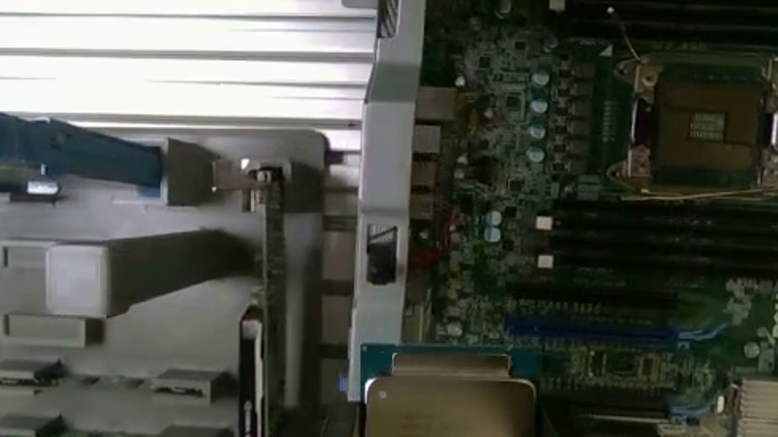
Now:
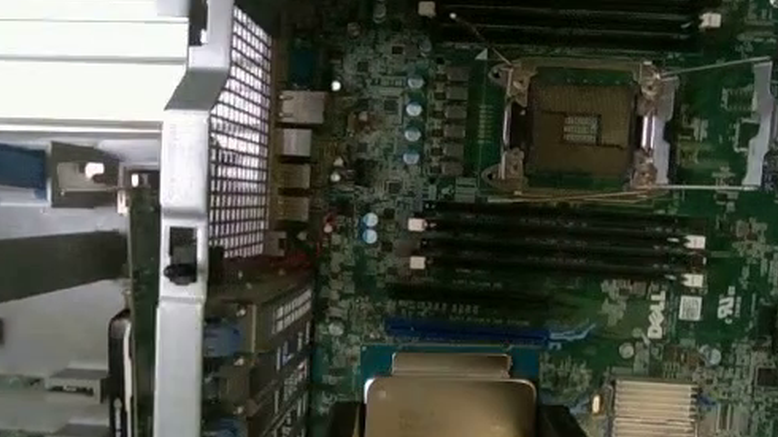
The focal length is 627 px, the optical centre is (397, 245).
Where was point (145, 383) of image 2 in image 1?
[273, 384]
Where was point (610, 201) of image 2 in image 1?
[737, 198]
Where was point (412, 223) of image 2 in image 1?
[540, 221]
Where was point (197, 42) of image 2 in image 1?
[381, 35]
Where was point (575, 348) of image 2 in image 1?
[701, 348]
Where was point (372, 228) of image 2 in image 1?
[496, 226]
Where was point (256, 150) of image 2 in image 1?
hidden
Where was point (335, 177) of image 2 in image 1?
[459, 174]
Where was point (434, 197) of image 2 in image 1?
[556, 195]
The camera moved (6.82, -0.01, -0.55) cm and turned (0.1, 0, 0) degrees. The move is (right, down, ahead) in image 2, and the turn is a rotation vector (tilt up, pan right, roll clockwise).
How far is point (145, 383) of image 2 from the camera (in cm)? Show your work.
Same point in image 1: (273, 384)
Lens distortion: small
Corrected for the turn = (273, 384) rotated by (-0.1, 0, 0) degrees = (273, 385)
Disparity in x = 273 - 145 = 128 px
Pixels from centre = 273 - 397 = -124 px
Depth = (focal length * move right - pixels from centre * move ahead) / disparity = (627 * 6.82 - (-124) * (-0.55)) / 128 = (4276.14 - 68.2) / 128 = 4207.94 / 128 = 32.9 cm
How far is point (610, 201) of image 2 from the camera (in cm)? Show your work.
Same point in image 1: (737, 198)
Lens distortion: small
Corrected for the turn = (737, 198) rotated by (-0.1, 0, 0) degrees = (737, 199)
Disparity in x = 737 - 610 = 127 px
Pixels from centre = 737 - 397 = 340 px
Depth = (focal length * move right - pixels from centre * move ahead) / disparity = (627 * 6.82 - 340 * (-0.55)) / 127 = (4276.14 - (-187)) / 127 = 4463.14 / 127 = 35.1 cm
